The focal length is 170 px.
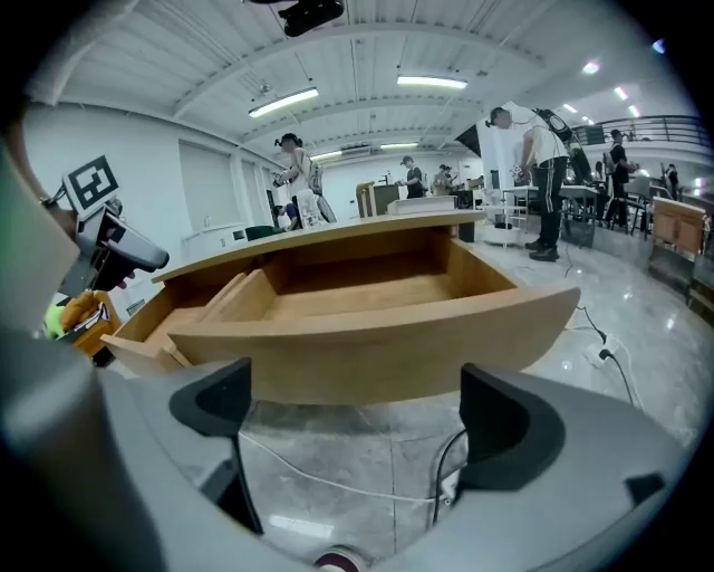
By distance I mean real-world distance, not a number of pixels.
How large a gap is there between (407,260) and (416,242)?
0.06m

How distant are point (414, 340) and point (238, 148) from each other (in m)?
5.00

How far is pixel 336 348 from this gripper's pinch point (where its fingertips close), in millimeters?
11

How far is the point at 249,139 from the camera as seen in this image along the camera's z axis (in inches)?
106.29

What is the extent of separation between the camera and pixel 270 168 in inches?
169.25

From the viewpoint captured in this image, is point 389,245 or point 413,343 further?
point 389,245

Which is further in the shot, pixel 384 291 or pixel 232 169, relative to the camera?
pixel 232 169

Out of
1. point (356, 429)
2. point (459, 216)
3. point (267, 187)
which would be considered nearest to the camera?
point (459, 216)

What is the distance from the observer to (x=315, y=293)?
29.4cm

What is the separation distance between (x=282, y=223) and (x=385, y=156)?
4.02 meters

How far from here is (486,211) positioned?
2863 millimetres

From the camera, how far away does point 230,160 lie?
2.86 meters

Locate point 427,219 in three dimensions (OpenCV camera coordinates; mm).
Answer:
(104, -90, 224)

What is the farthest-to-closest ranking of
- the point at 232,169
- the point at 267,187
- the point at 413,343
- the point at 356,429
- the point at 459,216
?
1. the point at 267,187
2. the point at 232,169
3. the point at 356,429
4. the point at 459,216
5. the point at 413,343

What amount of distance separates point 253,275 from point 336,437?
425 mm

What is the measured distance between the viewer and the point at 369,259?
378 mm

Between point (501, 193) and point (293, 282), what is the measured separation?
13.610 feet

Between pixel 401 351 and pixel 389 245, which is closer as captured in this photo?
pixel 401 351

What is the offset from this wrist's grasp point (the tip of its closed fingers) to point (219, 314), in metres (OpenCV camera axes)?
(-0.156, -0.014, 0.061)

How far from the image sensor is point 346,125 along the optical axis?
133.34 inches

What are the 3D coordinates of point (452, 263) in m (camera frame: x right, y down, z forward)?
(0.159, -0.031, 0.254)

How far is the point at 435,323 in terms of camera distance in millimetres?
96

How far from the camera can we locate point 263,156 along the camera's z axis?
3739 mm

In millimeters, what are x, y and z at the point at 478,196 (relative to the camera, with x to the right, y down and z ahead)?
(2691, -1885, 2993)

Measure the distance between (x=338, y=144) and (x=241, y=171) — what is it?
279.8cm

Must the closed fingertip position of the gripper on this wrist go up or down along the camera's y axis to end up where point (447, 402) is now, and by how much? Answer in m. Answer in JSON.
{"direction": "down", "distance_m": 0.270}

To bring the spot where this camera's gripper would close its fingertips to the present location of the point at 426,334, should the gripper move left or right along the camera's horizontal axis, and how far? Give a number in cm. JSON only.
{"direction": "right", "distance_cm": 5.2}
